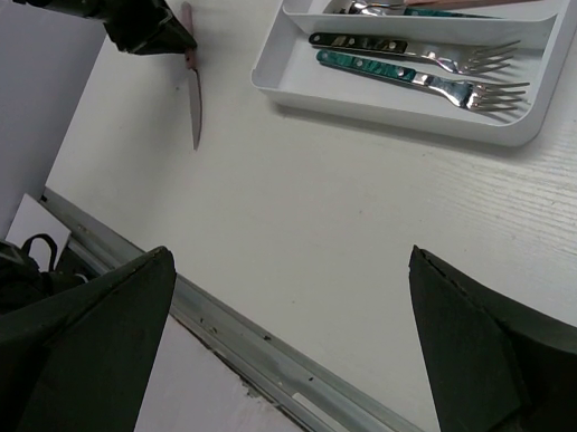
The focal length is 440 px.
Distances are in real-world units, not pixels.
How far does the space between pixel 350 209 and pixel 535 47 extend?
19.1cm

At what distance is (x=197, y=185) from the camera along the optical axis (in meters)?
0.519

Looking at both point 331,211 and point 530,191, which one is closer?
point 530,191

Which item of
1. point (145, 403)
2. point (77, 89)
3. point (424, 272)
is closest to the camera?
point (424, 272)

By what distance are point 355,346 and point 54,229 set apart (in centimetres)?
53.4

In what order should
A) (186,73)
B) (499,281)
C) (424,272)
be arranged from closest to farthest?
(424,272) → (499,281) → (186,73)

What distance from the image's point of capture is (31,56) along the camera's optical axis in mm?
720

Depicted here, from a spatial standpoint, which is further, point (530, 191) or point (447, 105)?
point (447, 105)

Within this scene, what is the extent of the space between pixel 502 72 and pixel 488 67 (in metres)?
0.012

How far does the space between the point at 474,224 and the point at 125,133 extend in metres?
0.505

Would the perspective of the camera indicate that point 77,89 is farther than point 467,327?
Yes

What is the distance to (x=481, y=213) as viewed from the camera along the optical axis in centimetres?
32.1

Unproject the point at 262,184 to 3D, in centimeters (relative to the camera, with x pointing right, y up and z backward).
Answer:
(-2.7, 3.3, -45.8)

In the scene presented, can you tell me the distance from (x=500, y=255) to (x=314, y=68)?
0.853 feet

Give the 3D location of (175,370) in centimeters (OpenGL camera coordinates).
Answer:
(-11.9, -16.2, -46.7)

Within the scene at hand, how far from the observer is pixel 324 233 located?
1.310 feet

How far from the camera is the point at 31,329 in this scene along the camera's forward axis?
0.080 metres

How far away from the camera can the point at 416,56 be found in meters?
0.371

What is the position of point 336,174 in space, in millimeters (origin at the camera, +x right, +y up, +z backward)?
(44, 39, -407)

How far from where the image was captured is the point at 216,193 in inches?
19.54

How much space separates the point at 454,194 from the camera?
33.6 cm

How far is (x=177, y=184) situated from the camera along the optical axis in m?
0.541
